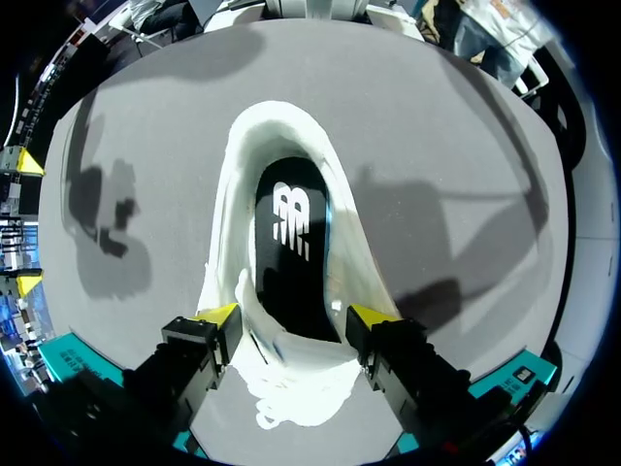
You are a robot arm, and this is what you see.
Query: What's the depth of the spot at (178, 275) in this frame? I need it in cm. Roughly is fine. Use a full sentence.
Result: From the viewpoint of this photo, the spot at (178, 275) is 20 centimetres away.
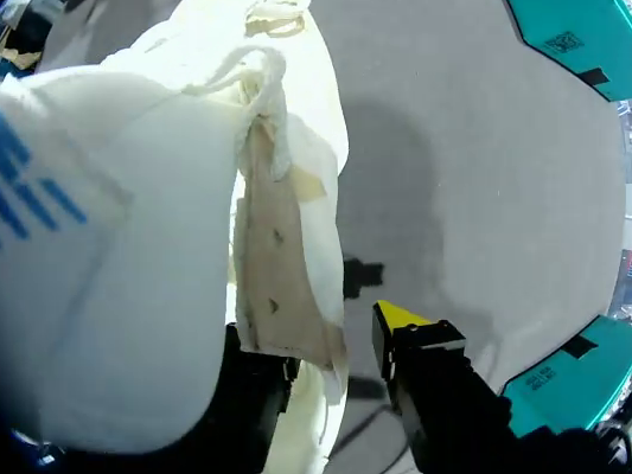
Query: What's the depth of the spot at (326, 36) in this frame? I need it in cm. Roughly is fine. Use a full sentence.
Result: From the viewpoint of this photo, the spot at (326, 36) is 13 centimetres away.
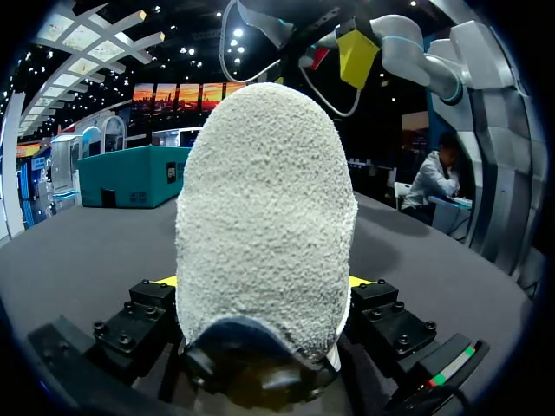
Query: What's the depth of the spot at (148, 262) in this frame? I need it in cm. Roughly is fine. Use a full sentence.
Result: From the viewpoint of this photo, the spot at (148, 262) is 17 centimetres away.
